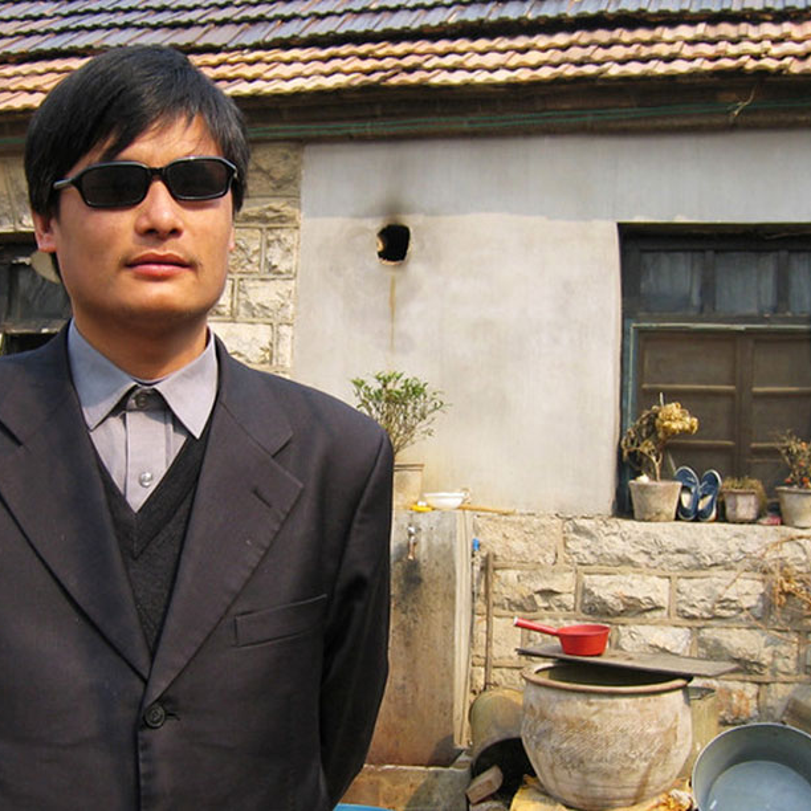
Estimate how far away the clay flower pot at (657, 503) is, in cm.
580.1
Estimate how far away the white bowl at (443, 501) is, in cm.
585.2
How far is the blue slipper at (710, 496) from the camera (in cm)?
587.9
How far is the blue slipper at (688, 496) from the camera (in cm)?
591.0
